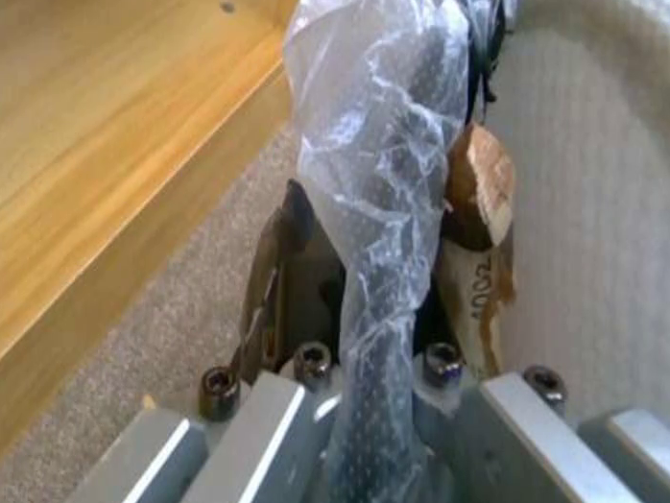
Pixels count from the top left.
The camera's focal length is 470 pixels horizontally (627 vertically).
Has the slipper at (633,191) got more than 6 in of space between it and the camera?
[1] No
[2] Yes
1
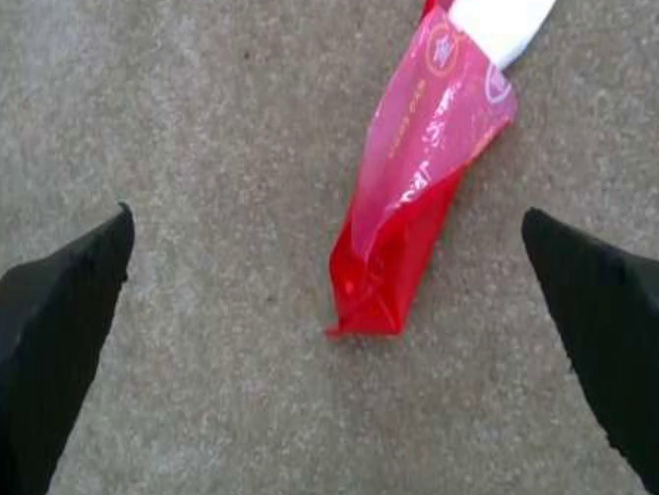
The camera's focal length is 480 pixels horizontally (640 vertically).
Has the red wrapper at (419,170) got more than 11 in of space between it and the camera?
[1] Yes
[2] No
2
